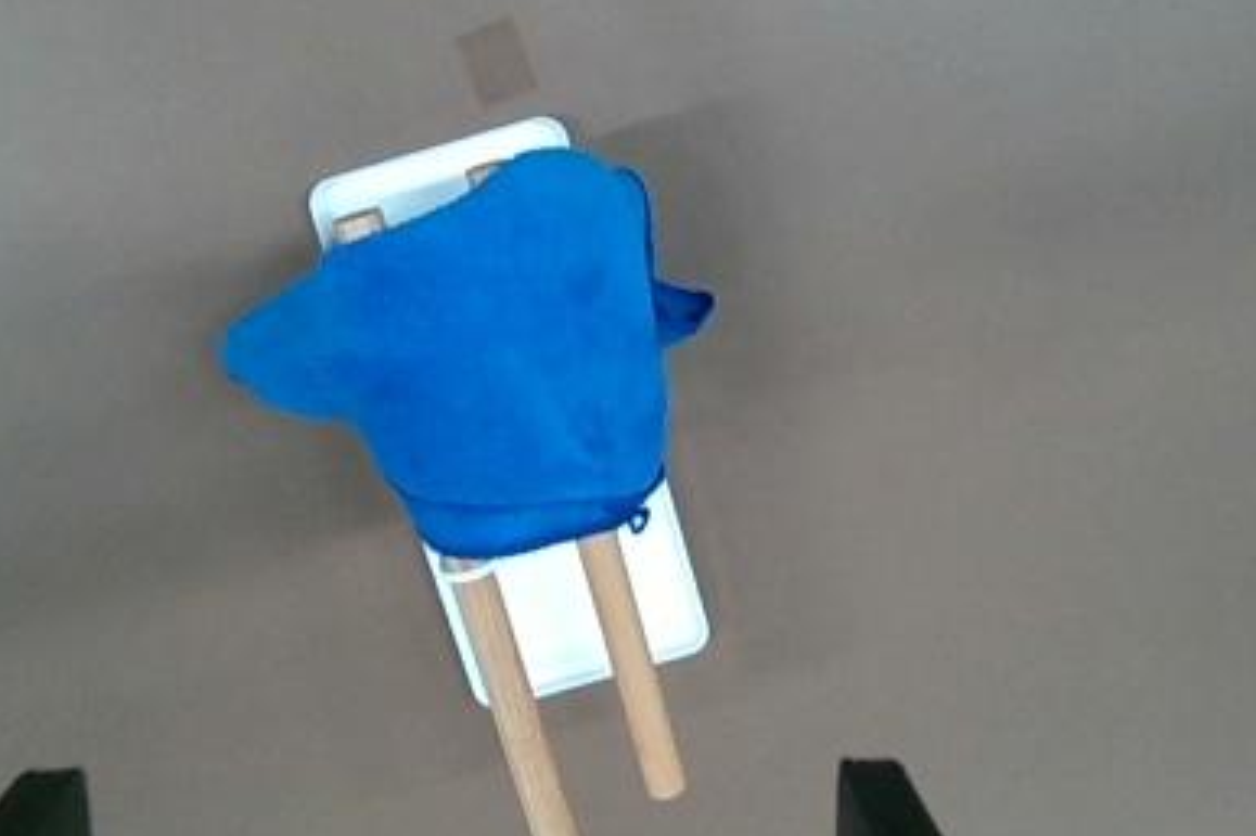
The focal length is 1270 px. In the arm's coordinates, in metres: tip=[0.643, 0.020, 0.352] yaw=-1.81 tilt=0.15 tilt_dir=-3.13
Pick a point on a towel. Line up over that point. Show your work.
Towel: pixel (486, 336)
Spot straight below the gripper: (486, 349)
Gap right in the image ≈ 0.000 m
Gap up in the image ≈ 0.003 m
Image right, in the arm's axes = (cos(yaw), sin(yaw)) = (cos(-1.81), sin(-1.81)) = (-0.237, -0.972)
Image up, in the arm's axes = (-sin(yaw), cos(yaw)) = (0.972, -0.237)
Move = gap right × image right + gap up × image up = 0.000 × (-0.237, -0.972) + 0.003 × (0.972, -0.237) = (0.003, -0.001) m
New position = tip + move = (0.643, 0.020) + (0.003, -0.001) = (0.646, 0.019) m
Distance to move = √(0.003² + (-0.001)²) = 0.003 m
Lined up before moving (within 0.02 m)? 0.003 < 0.02, so yes
